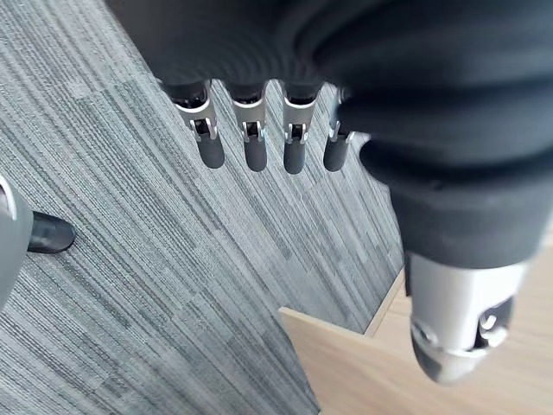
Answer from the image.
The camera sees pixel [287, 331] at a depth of 72.3 cm.
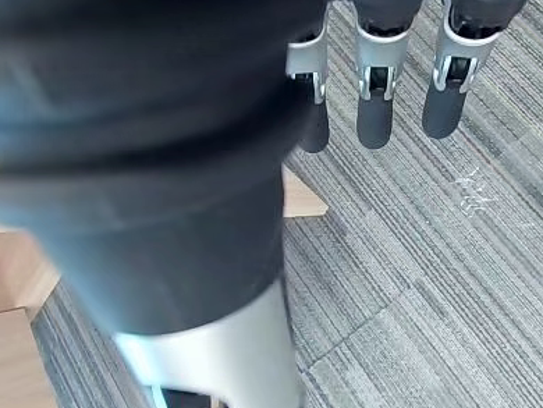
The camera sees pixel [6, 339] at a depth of 116.9 cm.
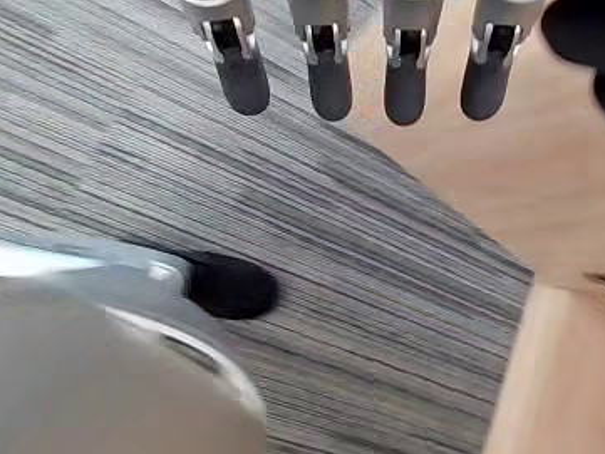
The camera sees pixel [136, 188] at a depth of 59.6 cm.
